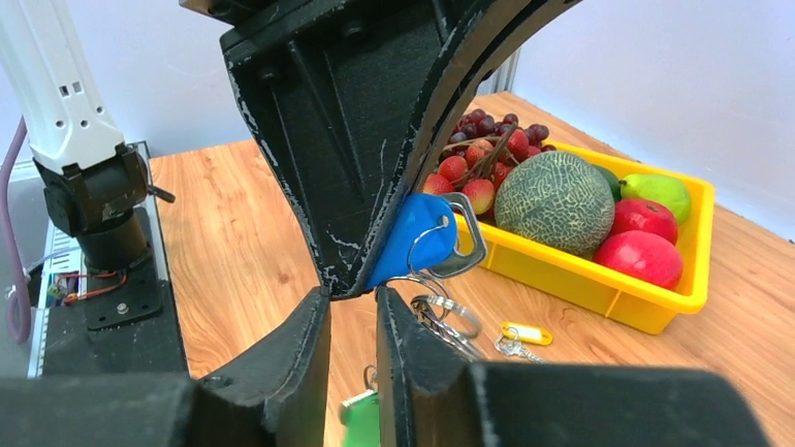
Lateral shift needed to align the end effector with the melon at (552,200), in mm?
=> Estimate: 200 millimeters to the right.
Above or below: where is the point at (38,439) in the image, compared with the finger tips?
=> In the image, the point at (38,439) is below the finger tips.
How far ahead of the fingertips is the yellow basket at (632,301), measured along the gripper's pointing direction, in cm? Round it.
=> Roughly 14 centimeters.
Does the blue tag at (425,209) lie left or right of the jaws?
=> From what I can see, right.
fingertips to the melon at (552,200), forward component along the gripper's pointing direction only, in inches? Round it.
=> Around 9 inches to go.
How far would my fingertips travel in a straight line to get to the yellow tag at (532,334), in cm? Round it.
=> Approximately 34 centimeters.
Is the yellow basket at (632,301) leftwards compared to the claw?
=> no
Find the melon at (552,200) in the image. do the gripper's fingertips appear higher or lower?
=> The gripper's fingertips are lower in the image.
